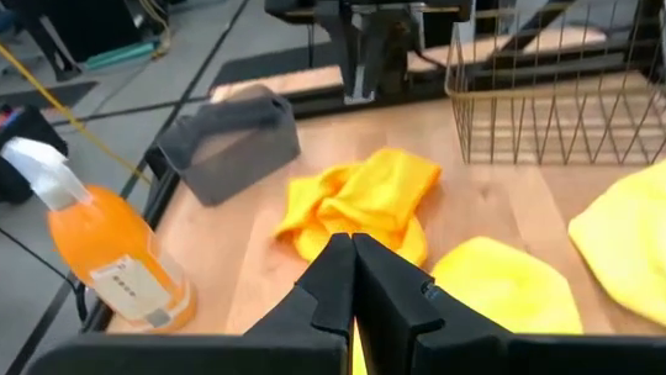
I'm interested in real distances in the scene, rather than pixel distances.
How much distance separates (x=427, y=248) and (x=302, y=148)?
29.4 cm

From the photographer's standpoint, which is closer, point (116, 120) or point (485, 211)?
point (485, 211)

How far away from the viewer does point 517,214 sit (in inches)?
18.62

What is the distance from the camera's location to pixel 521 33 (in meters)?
0.586

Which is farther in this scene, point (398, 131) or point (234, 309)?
point (398, 131)

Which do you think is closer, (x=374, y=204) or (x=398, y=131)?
(x=374, y=204)

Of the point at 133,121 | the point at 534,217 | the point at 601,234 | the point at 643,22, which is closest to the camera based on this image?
the point at 601,234

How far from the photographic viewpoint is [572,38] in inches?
27.48

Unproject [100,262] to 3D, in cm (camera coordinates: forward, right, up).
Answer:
(36.0, -21.6, -7.0)

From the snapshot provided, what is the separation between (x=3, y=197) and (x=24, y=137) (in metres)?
0.393

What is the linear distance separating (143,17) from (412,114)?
4.605m

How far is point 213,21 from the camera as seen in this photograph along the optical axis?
4.082 m

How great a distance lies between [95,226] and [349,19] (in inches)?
11.88

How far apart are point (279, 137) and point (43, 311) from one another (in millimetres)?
1674

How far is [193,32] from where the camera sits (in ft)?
13.015

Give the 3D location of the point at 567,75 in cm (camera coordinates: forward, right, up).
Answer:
(63.1, 36.3, 17.3)

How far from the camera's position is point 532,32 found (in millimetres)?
578

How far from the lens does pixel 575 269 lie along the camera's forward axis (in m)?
0.409

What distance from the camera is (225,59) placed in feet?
10.777

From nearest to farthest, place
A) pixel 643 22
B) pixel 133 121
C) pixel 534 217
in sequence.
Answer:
pixel 534 217
pixel 643 22
pixel 133 121

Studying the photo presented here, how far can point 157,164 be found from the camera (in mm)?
688

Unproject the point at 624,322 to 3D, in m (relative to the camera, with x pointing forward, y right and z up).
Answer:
(0.363, 0.259, -0.120)
